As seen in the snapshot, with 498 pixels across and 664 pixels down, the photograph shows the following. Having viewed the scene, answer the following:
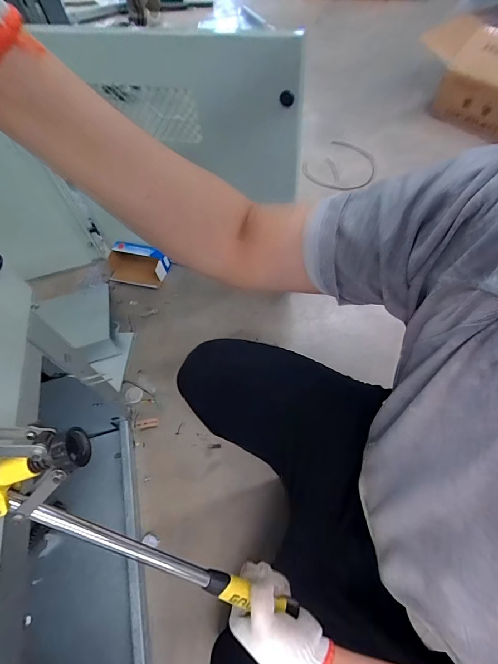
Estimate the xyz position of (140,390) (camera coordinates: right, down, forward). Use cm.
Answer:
(-34.8, 18.9, 109.3)

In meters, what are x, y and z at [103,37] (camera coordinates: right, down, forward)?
(-0.327, -0.663, 0.766)

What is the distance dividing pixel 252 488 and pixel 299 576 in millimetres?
384

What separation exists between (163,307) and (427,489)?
3.656 feet

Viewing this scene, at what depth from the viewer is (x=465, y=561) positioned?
0.892 ft

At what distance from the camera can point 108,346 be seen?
1163mm

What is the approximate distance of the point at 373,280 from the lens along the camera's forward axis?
31.4 centimetres

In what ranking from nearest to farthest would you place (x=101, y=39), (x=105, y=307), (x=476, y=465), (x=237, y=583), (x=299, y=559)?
(x=476, y=465) < (x=237, y=583) < (x=299, y=559) < (x=101, y=39) < (x=105, y=307)

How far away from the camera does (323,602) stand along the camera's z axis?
527 millimetres

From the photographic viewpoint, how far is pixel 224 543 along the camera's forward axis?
879 mm

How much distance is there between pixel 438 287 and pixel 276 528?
853 millimetres

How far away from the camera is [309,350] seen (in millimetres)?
1149

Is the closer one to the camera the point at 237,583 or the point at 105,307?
the point at 237,583

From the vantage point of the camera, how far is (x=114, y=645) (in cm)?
80.3

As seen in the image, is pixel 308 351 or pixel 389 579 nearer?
pixel 389 579

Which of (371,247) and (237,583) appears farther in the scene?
(237,583)

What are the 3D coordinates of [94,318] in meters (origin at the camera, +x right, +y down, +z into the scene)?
(-0.554, -0.047, 1.224)

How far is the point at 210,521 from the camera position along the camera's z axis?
896mm

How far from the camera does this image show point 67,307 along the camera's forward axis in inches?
49.02

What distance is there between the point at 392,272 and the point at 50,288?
4.694 ft

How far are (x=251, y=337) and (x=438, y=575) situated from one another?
0.960 meters

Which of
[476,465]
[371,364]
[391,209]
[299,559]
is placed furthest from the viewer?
[371,364]

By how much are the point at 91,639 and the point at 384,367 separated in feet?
3.459
